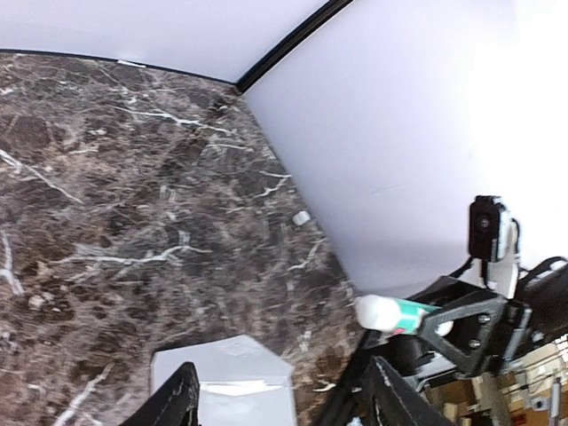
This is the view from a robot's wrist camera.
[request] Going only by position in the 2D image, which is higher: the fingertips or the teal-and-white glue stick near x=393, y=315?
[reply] The teal-and-white glue stick near x=393, y=315.
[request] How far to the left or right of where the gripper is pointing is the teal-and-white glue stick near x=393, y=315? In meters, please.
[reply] 0.068 meters right.
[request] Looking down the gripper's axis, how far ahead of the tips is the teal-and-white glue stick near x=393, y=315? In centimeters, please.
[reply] 6.7 centimeters.
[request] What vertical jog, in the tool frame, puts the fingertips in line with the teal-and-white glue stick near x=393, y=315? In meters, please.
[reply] 0.037 meters down.
